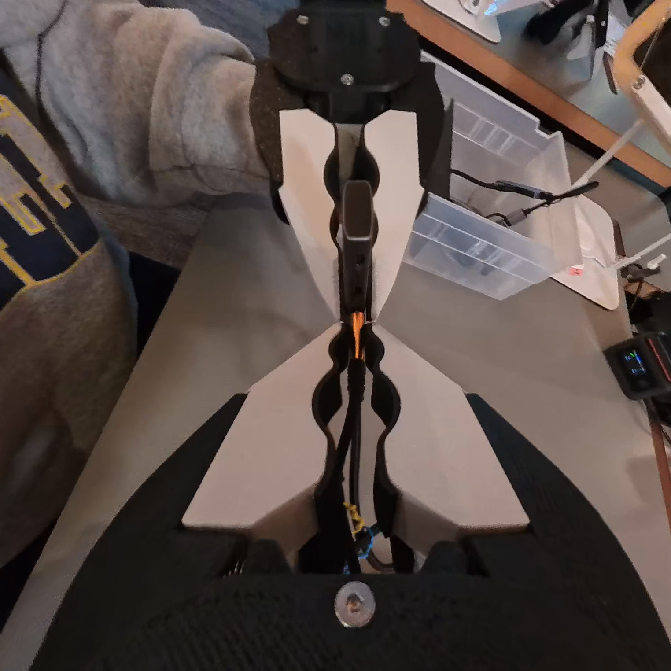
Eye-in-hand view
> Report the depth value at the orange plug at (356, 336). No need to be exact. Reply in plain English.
The estimated depth of the orange plug at (356, 336) from the camera is 14 cm.
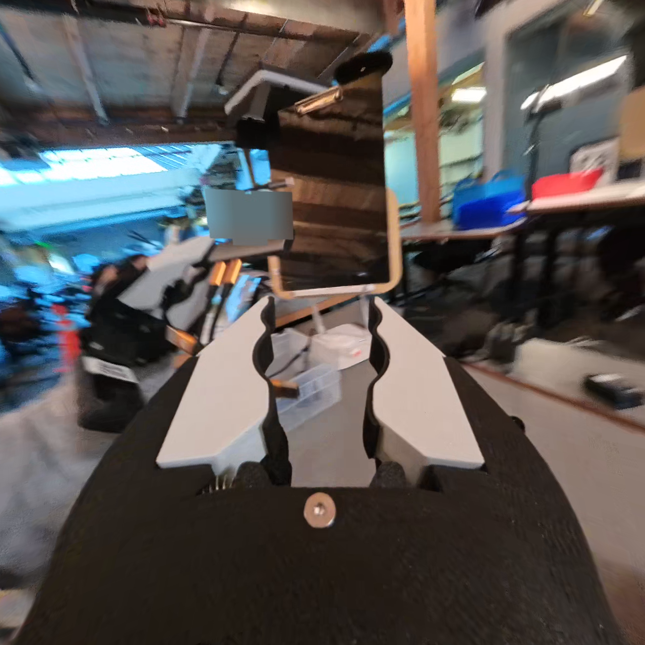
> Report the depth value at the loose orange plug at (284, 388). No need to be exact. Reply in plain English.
The estimated depth of the loose orange plug at (284, 388) from the camera is 28 cm.
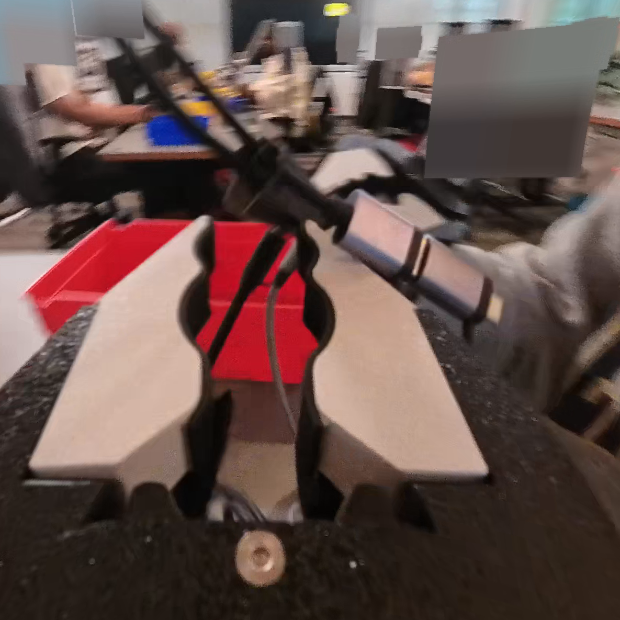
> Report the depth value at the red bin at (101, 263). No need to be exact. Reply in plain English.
The estimated depth of the red bin at (101, 263) from the camera is 53 cm.
